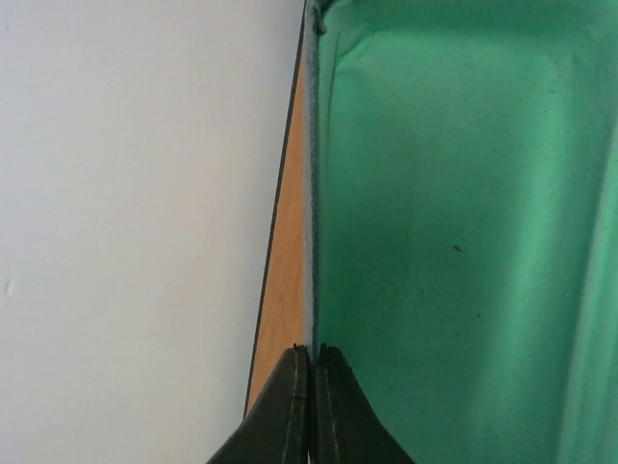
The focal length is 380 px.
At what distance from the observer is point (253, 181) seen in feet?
1.16

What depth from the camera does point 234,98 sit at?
320 mm

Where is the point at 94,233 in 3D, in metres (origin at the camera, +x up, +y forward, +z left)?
(0.000, 0.286, 0.162)

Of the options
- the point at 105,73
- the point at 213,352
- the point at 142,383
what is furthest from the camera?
the point at 213,352

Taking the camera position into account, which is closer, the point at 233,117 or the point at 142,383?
the point at 233,117

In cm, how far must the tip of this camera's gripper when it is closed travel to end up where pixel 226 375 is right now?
33.5

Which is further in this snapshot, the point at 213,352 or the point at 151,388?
the point at 213,352

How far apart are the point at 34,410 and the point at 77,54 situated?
27.2cm

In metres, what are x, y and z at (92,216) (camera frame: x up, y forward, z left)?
(0.013, 0.282, 0.161)

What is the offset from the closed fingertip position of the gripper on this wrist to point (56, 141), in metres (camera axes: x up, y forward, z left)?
(0.098, 0.162, 0.173)

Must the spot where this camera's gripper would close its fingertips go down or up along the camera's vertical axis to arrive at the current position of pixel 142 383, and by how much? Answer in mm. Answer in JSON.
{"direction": "down", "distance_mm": 103}

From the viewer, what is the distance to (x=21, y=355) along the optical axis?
0.28 meters

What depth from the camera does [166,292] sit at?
0.33m

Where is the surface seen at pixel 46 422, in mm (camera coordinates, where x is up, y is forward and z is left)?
(-155, 306, 212)

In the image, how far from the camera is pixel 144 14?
266 millimetres

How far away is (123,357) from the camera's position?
32.7cm

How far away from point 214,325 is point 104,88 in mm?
227

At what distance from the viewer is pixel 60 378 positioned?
30.2 centimetres

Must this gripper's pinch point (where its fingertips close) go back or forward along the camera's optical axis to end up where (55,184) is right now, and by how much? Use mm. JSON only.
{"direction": "forward", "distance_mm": 168}

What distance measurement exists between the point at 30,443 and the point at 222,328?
176mm

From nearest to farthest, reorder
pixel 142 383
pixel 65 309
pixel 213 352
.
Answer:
1. pixel 65 309
2. pixel 142 383
3. pixel 213 352

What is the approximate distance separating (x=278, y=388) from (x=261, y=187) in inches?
11.77

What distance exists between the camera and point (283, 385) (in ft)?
0.24

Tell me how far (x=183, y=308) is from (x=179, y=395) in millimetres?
95

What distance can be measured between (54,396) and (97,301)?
86mm

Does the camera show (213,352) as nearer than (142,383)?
No

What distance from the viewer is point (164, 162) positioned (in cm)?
30.2
